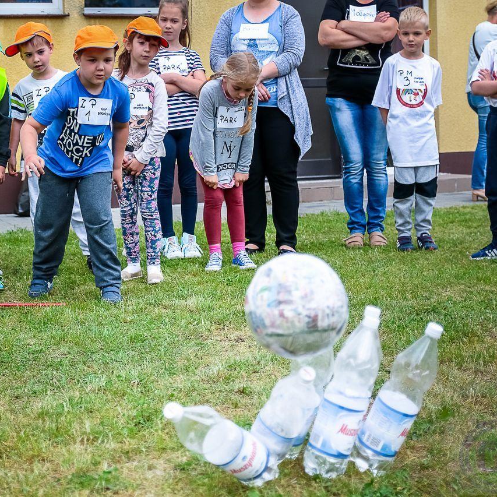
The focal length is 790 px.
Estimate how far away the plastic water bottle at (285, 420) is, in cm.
224.4
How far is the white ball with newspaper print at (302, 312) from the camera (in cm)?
211.5
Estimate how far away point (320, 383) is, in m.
2.537
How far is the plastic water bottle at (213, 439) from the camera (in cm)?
215.6
